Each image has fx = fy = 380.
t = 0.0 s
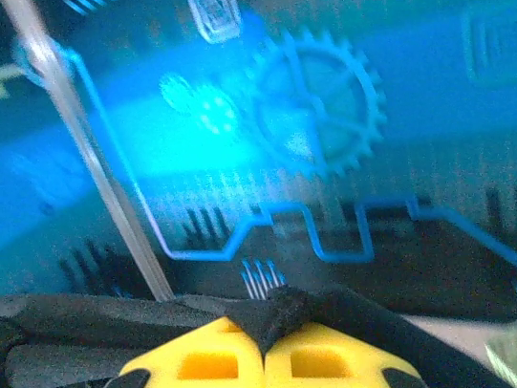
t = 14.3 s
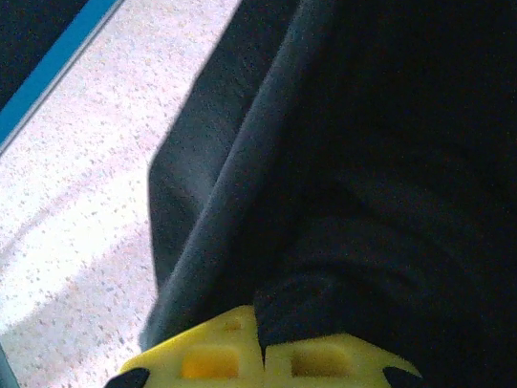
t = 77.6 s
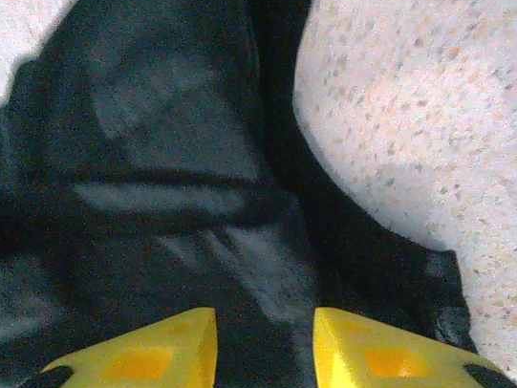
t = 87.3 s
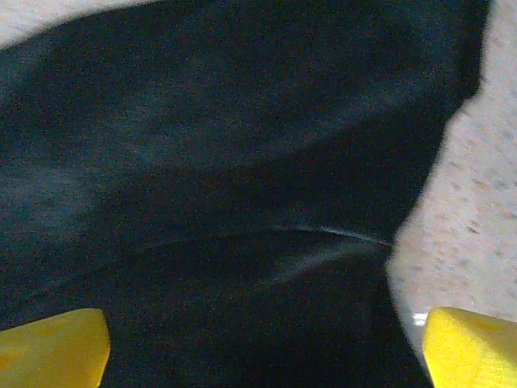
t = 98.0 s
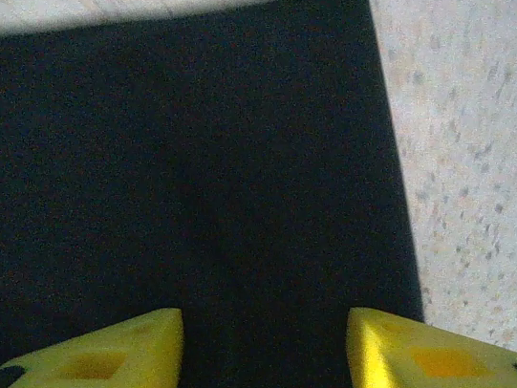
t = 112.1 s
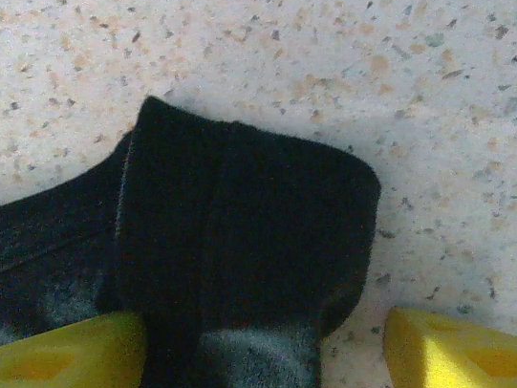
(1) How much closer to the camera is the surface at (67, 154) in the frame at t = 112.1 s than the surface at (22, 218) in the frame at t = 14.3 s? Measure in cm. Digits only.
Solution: 26.6
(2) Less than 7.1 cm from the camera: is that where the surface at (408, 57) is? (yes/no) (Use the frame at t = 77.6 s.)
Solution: no
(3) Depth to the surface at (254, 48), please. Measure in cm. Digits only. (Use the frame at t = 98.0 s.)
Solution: 12.0
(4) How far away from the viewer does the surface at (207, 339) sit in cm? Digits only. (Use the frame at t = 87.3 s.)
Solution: 15.9
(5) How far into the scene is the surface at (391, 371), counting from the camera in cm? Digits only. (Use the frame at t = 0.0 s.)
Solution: 6.2
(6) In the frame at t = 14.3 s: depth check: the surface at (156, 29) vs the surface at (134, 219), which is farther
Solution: surface at (156, 29)
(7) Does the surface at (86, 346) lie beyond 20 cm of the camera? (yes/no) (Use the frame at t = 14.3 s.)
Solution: yes
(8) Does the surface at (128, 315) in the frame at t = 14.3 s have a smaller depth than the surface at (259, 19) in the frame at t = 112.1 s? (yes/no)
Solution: no
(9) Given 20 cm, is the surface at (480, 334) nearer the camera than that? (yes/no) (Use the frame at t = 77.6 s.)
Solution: yes
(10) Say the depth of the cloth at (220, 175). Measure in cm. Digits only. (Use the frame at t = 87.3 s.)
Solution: 14.5
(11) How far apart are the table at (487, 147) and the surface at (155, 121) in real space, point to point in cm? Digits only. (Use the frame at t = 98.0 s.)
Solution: 11.2
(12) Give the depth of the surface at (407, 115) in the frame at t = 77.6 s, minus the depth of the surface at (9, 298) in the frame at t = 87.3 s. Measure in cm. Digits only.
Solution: -2.3
